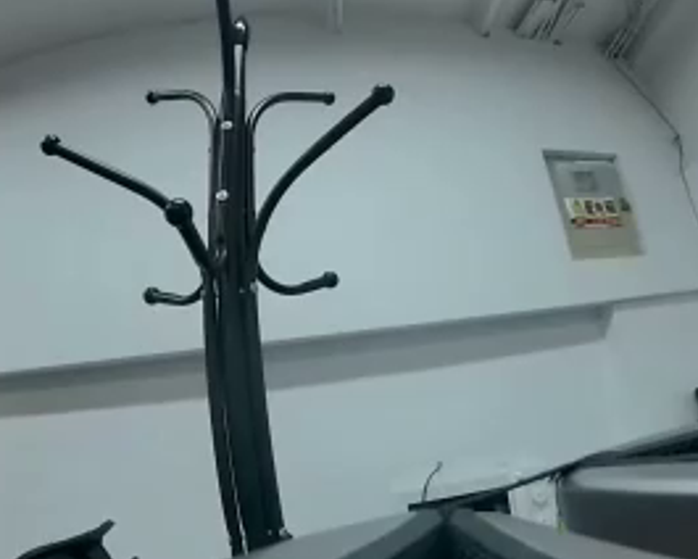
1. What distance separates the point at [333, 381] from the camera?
about 1.43 metres
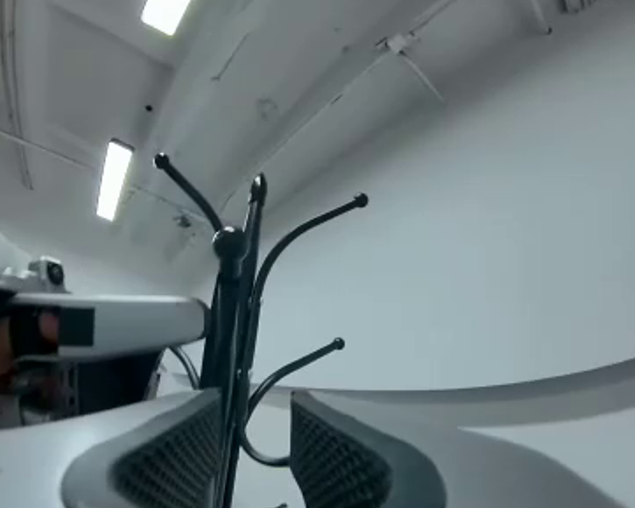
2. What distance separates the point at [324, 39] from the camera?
about 1.44 metres
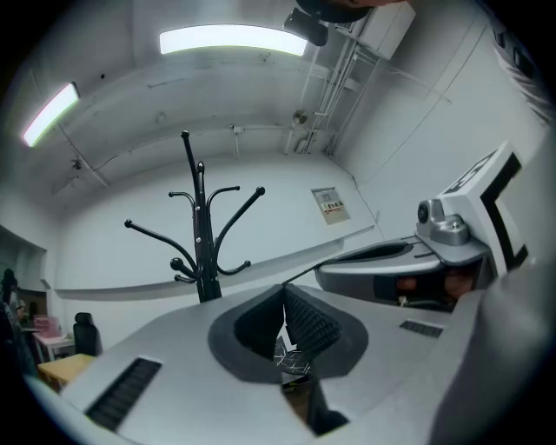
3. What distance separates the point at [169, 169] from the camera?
about 1.44 metres
